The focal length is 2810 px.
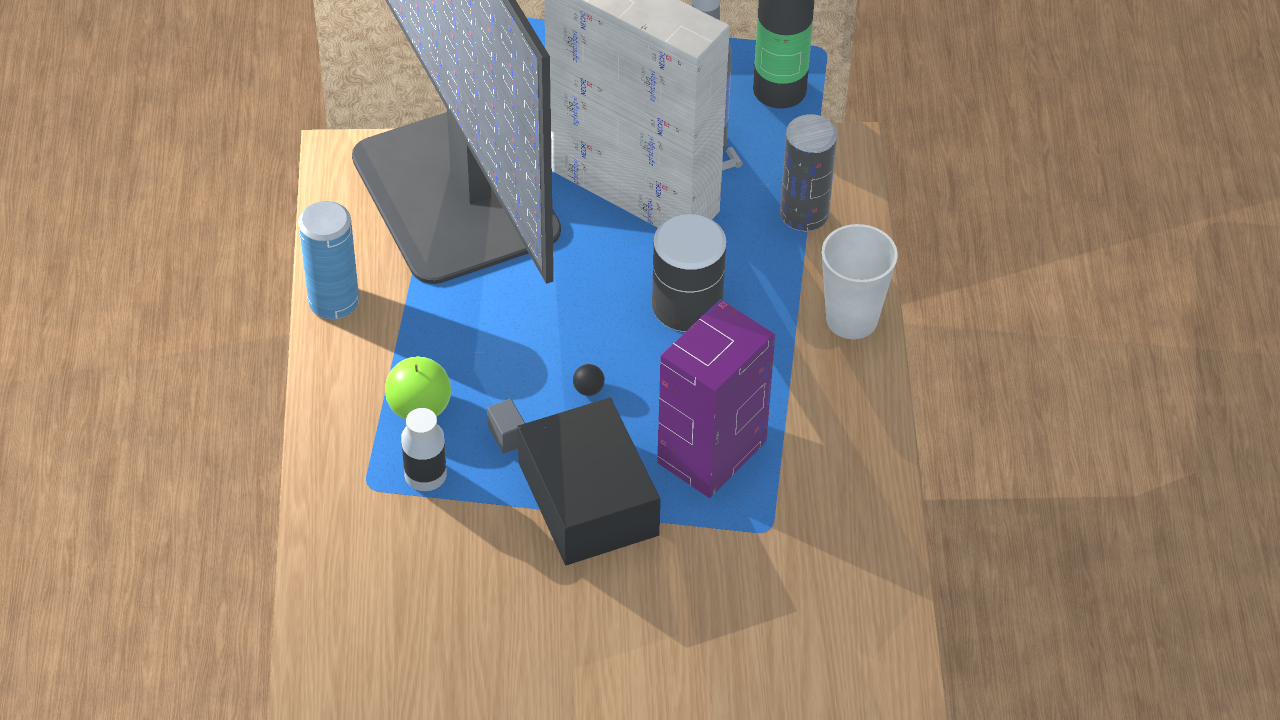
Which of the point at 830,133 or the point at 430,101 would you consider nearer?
the point at 830,133

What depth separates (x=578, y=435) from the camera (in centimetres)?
276.5

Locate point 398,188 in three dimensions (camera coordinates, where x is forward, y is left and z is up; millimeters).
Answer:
(3034, 260, 185)

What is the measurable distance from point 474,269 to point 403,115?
646mm

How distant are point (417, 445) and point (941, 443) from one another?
1235 millimetres

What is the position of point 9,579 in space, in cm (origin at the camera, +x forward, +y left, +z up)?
(365.5, 81.9, -28.5)

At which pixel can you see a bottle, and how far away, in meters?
(423, 451), 2.750 meters

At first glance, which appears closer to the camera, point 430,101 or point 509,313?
point 509,313

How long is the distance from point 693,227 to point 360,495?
435 mm

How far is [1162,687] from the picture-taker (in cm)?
357.7

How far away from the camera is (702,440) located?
273.5cm

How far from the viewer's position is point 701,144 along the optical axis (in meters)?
2.896

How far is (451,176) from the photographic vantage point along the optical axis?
304.5cm

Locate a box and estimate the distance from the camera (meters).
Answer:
(588, 481), 2.731 meters

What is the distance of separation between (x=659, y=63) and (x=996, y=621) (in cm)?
112.3

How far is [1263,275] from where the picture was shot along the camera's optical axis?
4.002 metres

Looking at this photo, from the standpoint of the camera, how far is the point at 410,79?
11.535 feet

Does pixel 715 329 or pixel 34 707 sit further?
pixel 34 707

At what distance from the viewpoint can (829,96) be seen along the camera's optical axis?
356.4 centimetres
